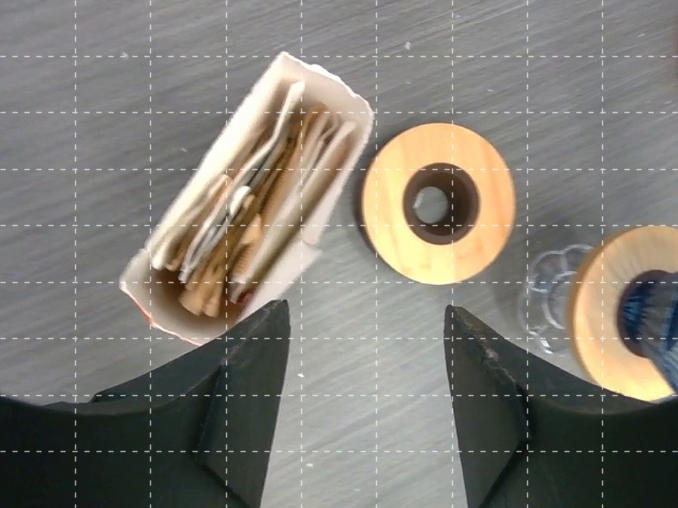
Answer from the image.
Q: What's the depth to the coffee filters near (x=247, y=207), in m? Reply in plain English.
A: In camera coordinates, the coffee filters near (x=247, y=207) have a depth of 0.234 m.
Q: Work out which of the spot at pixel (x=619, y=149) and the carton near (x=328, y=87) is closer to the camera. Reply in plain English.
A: Comparing the spot at pixel (x=619, y=149) and the carton near (x=328, y=87), the smaller distance from the camera belongs to the carton near (x=328, y=87).
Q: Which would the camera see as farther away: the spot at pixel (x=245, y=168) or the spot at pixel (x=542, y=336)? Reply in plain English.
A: Comparing how far the spot at pixel (x=245, y=168) and the spot at pixel (x=542, y=336) are from the camera, the farther is the spot at pixel (x=542, y=336).
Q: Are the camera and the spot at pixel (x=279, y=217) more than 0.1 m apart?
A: yes
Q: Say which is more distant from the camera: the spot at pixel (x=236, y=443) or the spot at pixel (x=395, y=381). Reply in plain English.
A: In this photo, of the spot at pixel (x=236, y=443) and the spot at pixel (x=395, y=381), the more distant one is the spot at pixel (x=395, y=381).
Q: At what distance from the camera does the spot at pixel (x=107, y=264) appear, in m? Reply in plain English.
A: The picture puts the spot at pixel (x=107, y=264) at a depth of 0.330 m.
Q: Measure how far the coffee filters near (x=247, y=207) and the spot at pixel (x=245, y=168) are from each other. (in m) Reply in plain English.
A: Measured in 3D, the distance from the coffee filters near (x=247, y=207) to the spot at pixel (x=245, y=168) is 0.022 m.
